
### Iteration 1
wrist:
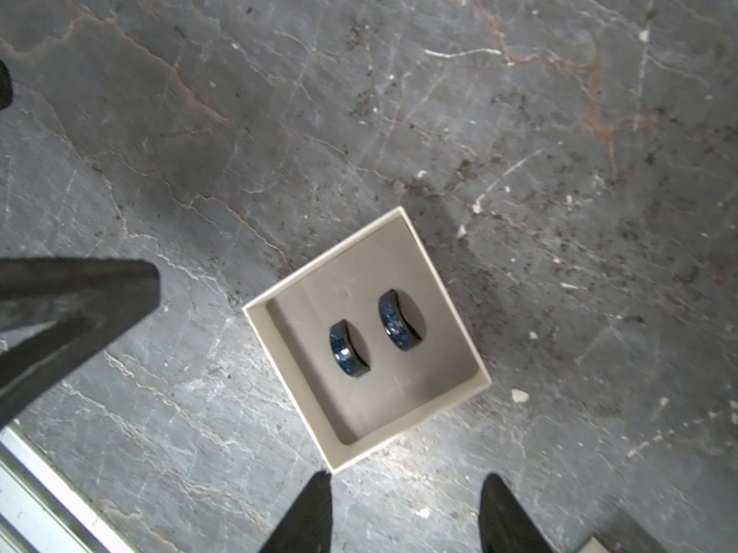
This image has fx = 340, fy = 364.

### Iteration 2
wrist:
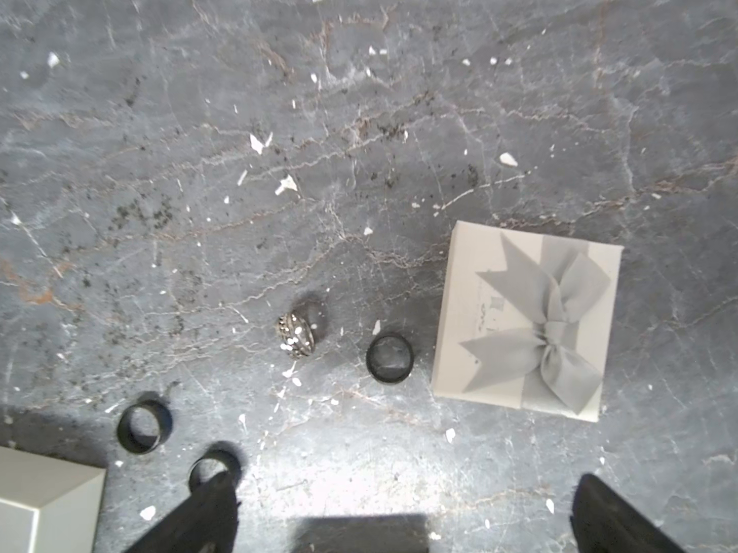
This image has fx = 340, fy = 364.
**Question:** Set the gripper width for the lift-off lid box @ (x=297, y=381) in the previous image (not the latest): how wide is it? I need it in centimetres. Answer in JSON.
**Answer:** {"value_cm": 8.4}

